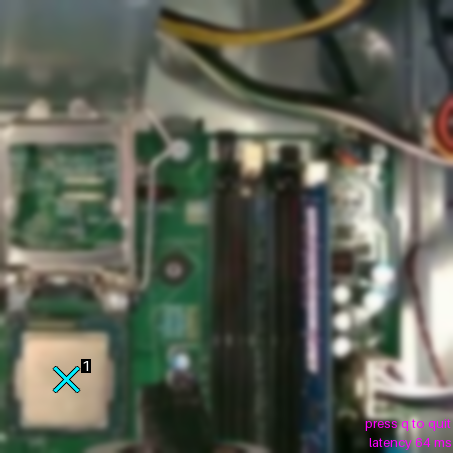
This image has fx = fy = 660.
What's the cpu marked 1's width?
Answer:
0.034 metres.
